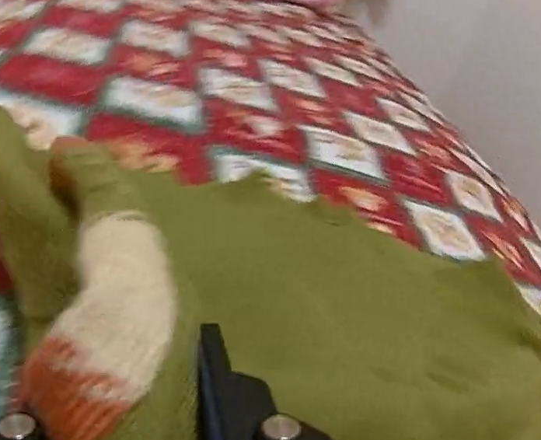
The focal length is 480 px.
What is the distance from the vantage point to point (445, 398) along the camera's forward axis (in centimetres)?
21.8

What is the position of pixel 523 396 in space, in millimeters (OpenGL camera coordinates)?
(159, -102, -244)

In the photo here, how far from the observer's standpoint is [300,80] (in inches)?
24.54

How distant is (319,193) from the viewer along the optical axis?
1.270 feet

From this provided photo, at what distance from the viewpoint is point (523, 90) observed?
5.202 ft

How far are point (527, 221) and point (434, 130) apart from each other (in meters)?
0.203

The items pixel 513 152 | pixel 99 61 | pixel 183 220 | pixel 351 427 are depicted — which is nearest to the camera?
pixel 351 427

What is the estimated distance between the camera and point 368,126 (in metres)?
0.579

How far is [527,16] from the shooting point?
1.555 metres

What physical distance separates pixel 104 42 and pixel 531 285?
52.0 cm

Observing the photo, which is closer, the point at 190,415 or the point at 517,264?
the point at 190,415

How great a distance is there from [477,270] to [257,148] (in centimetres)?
21.0

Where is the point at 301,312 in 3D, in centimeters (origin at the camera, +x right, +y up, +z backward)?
(1.7, -4.7, -24.1)

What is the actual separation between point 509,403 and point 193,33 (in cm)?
56.9

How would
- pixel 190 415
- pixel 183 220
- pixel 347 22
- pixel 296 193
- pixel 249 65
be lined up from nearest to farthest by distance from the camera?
pixel 190 415, pixel 183 220, pixel 296 193, pixel 249 65, pixel 347 22

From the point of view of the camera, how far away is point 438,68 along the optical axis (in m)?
1.912

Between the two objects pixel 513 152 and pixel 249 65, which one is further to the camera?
pixel 513 152

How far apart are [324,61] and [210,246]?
0.591 m

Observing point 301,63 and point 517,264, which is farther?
point 301,63

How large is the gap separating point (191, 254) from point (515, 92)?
1.783 meters

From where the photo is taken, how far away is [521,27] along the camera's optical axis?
158.7 centimetres

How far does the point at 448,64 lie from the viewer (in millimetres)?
1904

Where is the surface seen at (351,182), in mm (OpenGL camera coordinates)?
(74, 33, -424)
